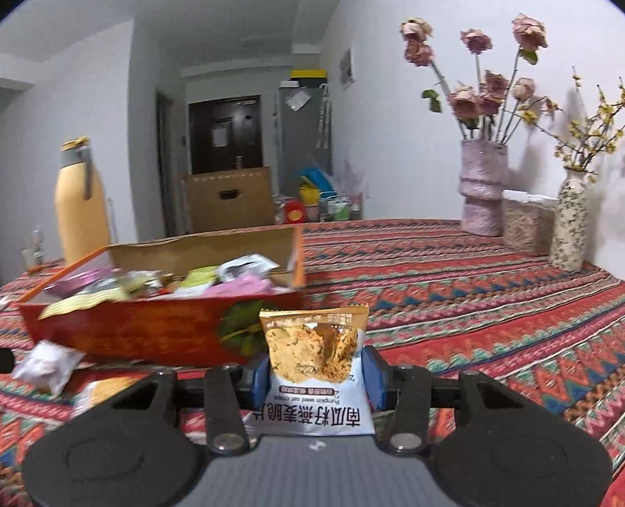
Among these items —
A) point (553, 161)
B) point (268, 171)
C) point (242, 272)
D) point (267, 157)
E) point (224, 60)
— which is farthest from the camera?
point (267, 157)

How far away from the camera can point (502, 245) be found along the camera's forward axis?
1.870ft

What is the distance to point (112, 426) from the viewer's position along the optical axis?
0.159 ft

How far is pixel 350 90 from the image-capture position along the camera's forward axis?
7.058 feet

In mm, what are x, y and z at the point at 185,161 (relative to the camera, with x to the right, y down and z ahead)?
(-1968, -1471, 4278)

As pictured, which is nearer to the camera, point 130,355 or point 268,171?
point 130,355

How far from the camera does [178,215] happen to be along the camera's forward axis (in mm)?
3934

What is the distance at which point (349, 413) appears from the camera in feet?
0.338

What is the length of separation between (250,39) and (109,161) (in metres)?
2.368

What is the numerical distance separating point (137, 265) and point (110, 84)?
288.3cm

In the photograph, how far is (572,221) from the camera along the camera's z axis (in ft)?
1.266

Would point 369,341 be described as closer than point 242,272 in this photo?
Yes

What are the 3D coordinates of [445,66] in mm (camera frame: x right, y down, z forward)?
(482, -708, 886)

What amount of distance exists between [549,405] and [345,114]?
256.5cm

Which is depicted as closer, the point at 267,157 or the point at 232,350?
the point at 232,350

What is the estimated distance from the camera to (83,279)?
0.253 m

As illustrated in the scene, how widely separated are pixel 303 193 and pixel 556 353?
2.602 metres

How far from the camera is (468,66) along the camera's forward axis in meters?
0.759

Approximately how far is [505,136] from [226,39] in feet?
12.719

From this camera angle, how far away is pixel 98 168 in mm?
2298

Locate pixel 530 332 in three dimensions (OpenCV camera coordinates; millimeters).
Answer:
(231, 78, 251)

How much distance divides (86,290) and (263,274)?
217 mm

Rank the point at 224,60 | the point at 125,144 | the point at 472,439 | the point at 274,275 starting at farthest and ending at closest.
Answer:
the point at 224,60 → the point at 125,144 → the point at 274,275 → the point at 472,439
